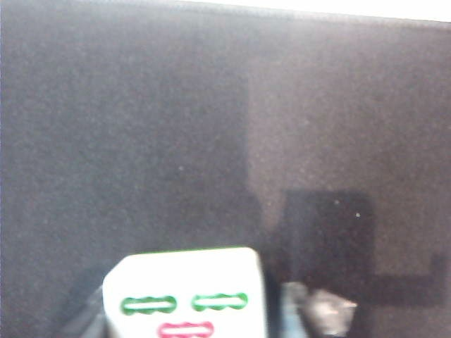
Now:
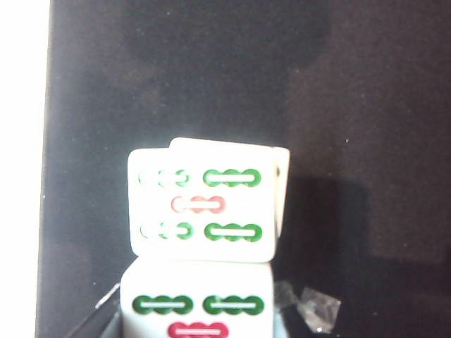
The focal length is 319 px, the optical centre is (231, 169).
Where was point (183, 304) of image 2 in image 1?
out of view
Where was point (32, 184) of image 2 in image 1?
out of view
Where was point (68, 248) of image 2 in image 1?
out of view
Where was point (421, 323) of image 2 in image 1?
out of view
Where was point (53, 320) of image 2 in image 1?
out of view
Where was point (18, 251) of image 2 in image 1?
out of view
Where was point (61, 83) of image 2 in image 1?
out of view
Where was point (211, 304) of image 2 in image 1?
out of view
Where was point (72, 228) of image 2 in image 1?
out of view
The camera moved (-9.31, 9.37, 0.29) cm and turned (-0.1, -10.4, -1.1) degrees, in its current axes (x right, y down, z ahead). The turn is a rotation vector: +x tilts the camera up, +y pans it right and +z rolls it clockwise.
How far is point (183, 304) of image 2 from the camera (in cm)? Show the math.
In image 1: out of view, so can't triangulate
Estimated depth ≈ 8.9 cm
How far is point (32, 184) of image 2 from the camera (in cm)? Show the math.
In image 1: out of view, so can't triangulate
Estimated depth ≈ 15.9 cm
